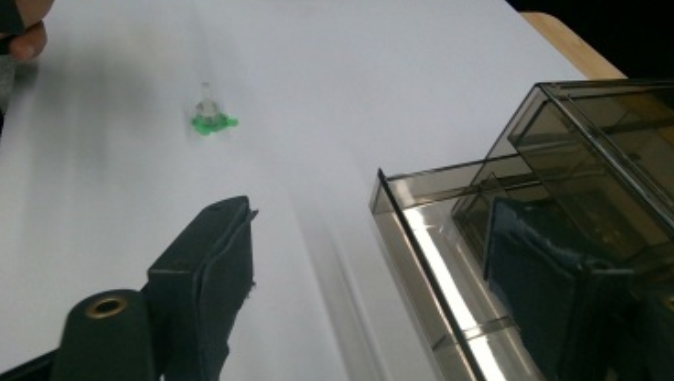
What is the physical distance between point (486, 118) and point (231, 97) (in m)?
0.21

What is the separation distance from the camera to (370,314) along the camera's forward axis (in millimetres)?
207

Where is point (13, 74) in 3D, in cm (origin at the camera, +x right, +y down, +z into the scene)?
(-24.1, -8.7, 29.6)

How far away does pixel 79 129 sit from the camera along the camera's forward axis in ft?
0.83

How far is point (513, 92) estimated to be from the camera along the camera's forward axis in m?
0.37

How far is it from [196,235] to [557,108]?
0.17 m

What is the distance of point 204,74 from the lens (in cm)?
31.0

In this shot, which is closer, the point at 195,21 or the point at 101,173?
the point at 101,173

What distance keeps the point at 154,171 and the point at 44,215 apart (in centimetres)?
6.0

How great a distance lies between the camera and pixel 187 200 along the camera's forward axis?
23.2 cm

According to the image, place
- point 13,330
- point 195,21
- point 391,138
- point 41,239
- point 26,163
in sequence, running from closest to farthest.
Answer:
1. point 13,330
2. point 41,239
3. point 26,163
4. point 391,138
5. point 195,21

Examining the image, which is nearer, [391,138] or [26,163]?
[26,163]

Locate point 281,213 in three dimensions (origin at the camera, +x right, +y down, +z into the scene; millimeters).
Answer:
(-33, 14, 238)

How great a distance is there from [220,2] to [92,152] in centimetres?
21.5

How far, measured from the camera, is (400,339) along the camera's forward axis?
20.1cm

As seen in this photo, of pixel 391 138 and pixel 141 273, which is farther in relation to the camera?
pixel 391 138

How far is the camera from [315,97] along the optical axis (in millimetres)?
315

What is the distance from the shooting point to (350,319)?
203 mm

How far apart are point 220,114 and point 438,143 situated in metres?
0.16

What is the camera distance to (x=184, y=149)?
257 millimetres

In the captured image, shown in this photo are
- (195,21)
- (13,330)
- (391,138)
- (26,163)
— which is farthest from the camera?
(195,21)

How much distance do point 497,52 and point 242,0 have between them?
264 millimetres

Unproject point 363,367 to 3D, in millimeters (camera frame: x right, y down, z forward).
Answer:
(13, 85, 189)
